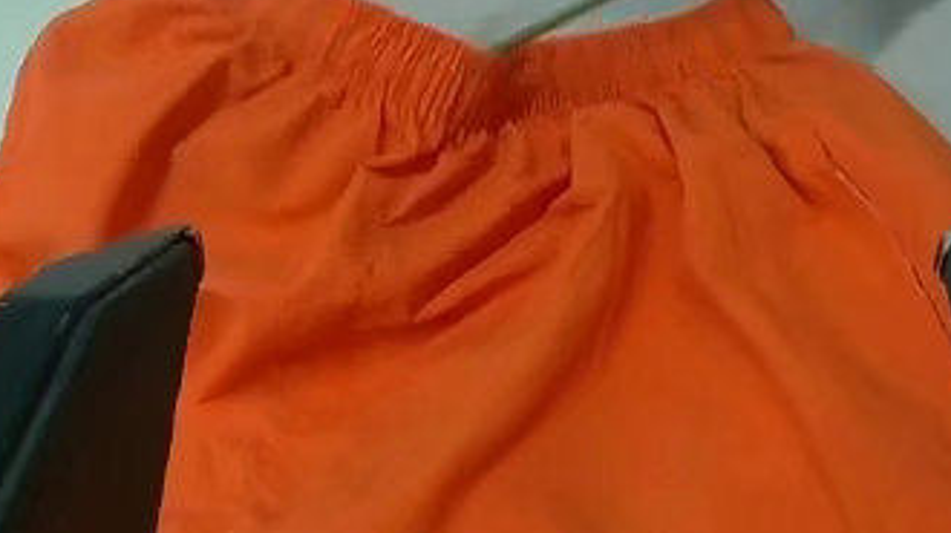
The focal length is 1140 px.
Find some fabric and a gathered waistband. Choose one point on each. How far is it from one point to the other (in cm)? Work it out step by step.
Fabric: pixel (583, 508), depth: about 27.4 cm
Gathered waistband: pixel (436, 84), depth: about 37.1 cm
Difference across the image: about 11.9 cm
Depth difference = 37.1 - 27.4 = 9.7 cm
Straight-line distance = sqrt(difference across the image^2 + depth difference^2) = sqrt(11.9^2 + 9.7^2) = 15.4 cm
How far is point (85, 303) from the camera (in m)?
0.08
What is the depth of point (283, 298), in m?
0.34
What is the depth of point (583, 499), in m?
0.28
